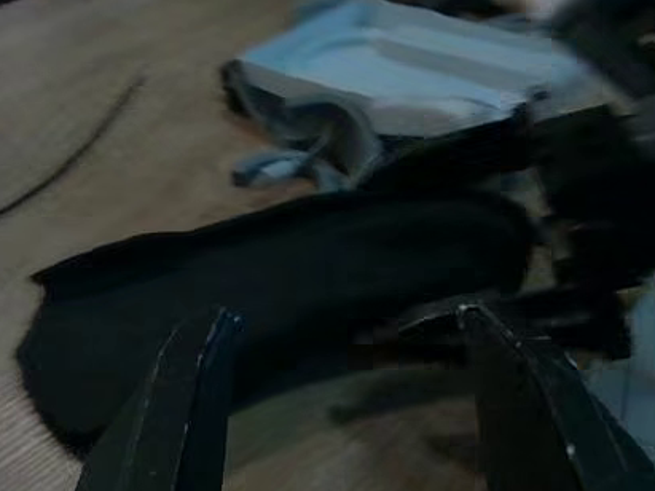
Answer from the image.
From the camera's viewpoint, the farther of the spot at pixel (332, 456) and the spot at pixel (486, 327) is the spot at pixel (332, 456).
The estimated depth of the spot at pixel (526, 136) from the camera is 24.1 centimeters.
Along the camera's viewing axis, the spot at pixel (207, 171) is 38.1 centimeters out.
The depth of the spot at pixel (574, 270) is 21.9 centimeters.
